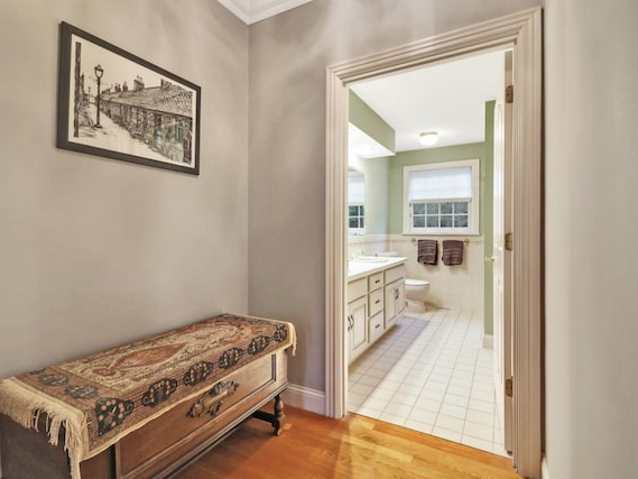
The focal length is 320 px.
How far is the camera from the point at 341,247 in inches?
76.0

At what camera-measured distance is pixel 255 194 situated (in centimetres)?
221

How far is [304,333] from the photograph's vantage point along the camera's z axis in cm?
204

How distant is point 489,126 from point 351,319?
240 cm

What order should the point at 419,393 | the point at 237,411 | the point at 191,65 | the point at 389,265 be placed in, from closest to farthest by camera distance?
the point at 237,411 → the point at 191,65 → the point at 419,393 → the point at 389,265

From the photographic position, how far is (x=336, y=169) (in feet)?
6.25

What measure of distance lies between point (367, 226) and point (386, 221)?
2.68 feet

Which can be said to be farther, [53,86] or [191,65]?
[191,65]

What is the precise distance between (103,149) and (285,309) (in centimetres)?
132

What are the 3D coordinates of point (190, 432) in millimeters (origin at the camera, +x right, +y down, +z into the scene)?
(-528, 793, 1318)

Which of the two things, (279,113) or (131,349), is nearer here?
(131,349)

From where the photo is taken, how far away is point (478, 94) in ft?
10.3

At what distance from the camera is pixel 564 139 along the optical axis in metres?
1.04

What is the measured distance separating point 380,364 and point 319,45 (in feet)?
8.25

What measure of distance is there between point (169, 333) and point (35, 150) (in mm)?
989

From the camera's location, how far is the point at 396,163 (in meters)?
5.34

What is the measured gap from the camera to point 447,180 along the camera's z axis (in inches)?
197

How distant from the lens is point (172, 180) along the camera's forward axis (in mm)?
1767

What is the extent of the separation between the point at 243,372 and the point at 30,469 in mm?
776

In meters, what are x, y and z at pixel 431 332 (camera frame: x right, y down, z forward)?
(1.32, 1.09, 3.70)

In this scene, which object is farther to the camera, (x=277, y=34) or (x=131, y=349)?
(x=277, y=34)

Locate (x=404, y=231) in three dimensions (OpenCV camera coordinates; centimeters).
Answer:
(143, -13, 527)

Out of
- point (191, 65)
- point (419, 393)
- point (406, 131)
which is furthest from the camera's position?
point (406, 131)
